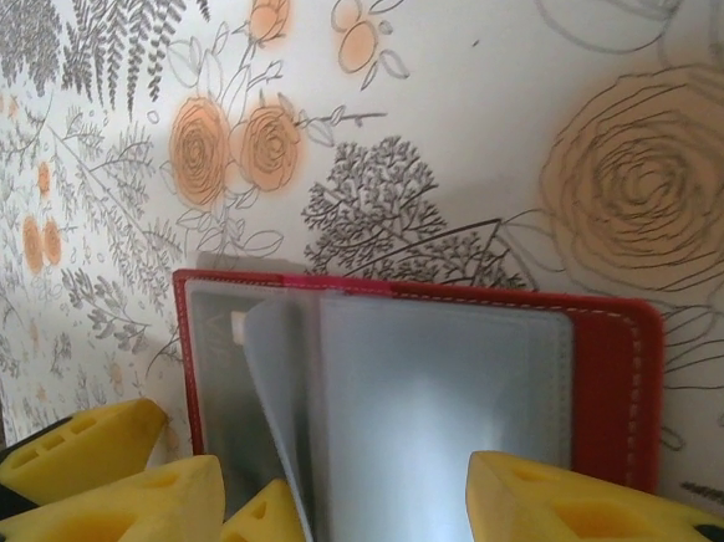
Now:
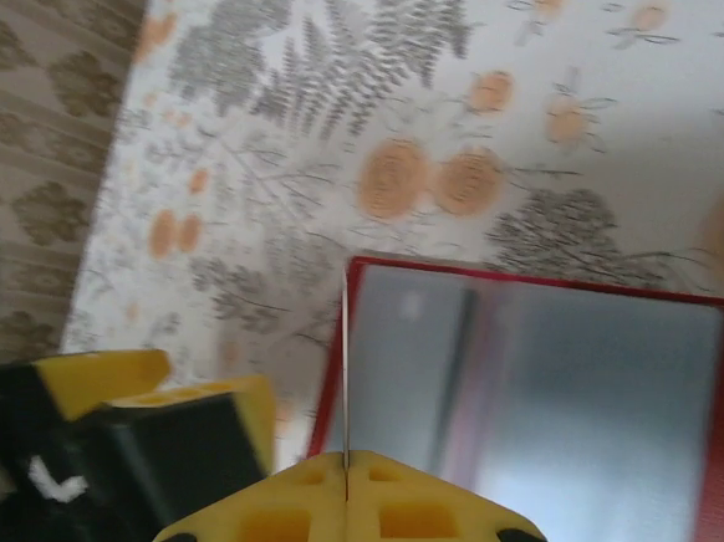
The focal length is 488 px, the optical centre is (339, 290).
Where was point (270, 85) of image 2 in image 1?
[69, 45]
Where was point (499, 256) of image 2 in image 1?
[321, 243]
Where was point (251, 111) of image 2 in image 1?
[63, 83]
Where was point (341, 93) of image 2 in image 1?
[131, 44]
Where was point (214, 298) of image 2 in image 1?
[89, 316]
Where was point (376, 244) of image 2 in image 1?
[203, 239]
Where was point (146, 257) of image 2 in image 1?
[28, 273]
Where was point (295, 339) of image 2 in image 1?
[161, 358]
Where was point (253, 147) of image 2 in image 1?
[74, 130]
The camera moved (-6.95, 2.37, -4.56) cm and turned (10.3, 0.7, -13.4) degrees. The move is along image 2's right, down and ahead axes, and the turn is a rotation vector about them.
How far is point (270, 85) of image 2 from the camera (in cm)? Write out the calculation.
In image 1: (69, 45)
Lens distortion: small
Without the rotation = (69, 45) rotated by (-10.3, -0.7, 13.4) degrees = (133, 94)
Parallax in x = 133 - 270 = -137 px
Pixels from centre = 133 - 339 = -206 px
Depth = (focal length * move right - pixels from centre * move ahead) / parallax = (488 * (-6.95) - (-206) * (-4.56)) / (-137) = (-3391.6 - 939.36) / (-137) = -4330.96 / (-137) = 31.6 cm
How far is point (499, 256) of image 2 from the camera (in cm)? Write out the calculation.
In image 1: (321, 243)
Lens distortion: small
Without the rotation = (321, 243) rotated by (-10.3, -0.7, 13.4) degrees = (316, 327)
Parallax in x = 316 - 499 = -183 px
Pixels from centre = 316 - 339 = -23 px
Depth = (focal length * move right - pixels from centre * move ahead) / parallax = (488 * (-6.95) - (-23) * (-4.56)) / (-183) = (-3391.6 - 104.88) / (-183) = -3496.48 / (-183) = 19.1 cm
